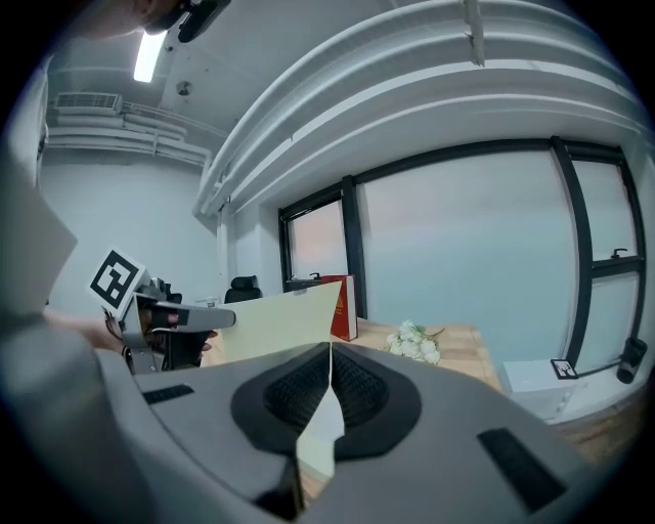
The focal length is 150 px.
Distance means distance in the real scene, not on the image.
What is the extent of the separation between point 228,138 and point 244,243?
1.230 m

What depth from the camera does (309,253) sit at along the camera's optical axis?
5.197 ft

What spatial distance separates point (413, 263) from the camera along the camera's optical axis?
1001 millimetres

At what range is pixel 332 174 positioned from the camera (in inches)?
45.26

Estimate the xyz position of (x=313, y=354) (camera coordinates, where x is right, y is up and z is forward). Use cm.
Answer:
(-0.9, -5.3, 8.5)

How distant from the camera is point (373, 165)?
104.1 cm

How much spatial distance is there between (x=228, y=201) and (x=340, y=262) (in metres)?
1.749

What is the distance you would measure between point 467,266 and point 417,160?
802 millimetres

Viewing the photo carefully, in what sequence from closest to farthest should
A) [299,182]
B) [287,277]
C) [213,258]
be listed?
[299,182], [287,277], [213,258]

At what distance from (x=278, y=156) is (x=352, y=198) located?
0.725m

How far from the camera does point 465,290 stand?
2.603 ft

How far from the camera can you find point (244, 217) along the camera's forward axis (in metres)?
1.807

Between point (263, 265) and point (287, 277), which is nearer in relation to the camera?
point (263, 265)

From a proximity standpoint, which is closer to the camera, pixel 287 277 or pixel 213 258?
pixel 287 277

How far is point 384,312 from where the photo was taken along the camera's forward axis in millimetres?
1152

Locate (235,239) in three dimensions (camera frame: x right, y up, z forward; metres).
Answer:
(-1.327, 0.366, 1.976)

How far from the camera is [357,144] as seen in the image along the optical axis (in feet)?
2.790

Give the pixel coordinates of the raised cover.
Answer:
(276, 321)
